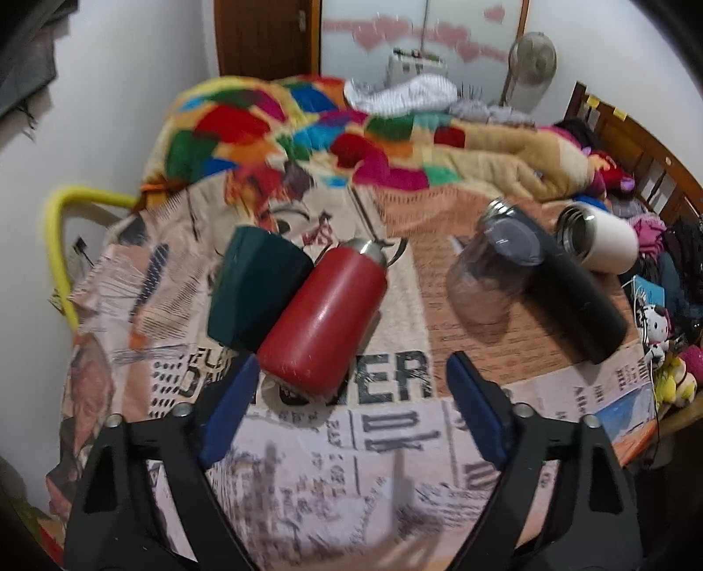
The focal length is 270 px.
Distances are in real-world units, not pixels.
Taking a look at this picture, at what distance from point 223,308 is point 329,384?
0.299 ft

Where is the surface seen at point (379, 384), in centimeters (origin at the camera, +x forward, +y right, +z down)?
(20.4, 2.2, 8.1)

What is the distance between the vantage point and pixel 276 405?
0.192 m

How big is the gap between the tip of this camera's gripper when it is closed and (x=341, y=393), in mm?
87

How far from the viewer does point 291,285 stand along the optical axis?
0.197 m

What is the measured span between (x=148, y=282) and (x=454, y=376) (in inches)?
17.87

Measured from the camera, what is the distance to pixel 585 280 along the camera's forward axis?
19.4 cm

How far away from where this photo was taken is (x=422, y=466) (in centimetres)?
16.6

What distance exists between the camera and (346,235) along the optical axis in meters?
0.398

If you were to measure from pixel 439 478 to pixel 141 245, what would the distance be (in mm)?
587

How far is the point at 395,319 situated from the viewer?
0.236 meters

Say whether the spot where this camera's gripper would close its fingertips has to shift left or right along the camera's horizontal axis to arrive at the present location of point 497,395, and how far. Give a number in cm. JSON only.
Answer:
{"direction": "right", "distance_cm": 5.0}

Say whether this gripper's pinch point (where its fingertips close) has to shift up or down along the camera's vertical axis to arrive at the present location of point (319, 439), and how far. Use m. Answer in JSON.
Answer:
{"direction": "down", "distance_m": 0.083}

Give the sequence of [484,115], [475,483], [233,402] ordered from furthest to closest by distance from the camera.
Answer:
[484,115] → [475,483] → [233,402]

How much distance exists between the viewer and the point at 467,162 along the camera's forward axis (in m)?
0.545

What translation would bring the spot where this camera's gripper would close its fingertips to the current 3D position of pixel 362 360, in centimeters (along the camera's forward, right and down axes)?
(8.5, 0.8, 2.9)

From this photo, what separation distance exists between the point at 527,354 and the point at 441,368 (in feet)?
0.312

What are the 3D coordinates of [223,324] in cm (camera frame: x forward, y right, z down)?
(17.6, -9.2, 2.9)

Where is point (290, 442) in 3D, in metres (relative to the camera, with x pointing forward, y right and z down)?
(0.176, -0.047, 0.121)

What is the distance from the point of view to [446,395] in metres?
0.198

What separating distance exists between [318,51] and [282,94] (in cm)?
123.8

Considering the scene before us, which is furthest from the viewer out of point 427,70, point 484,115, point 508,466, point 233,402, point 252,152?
point 427,70

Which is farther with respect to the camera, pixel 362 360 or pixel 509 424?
pixel 362 360

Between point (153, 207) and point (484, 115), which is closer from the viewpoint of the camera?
point (153, 207)

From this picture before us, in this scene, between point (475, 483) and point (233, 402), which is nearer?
point (233, 402)

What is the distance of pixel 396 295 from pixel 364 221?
215 millimetres

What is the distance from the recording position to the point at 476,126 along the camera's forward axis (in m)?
0.584
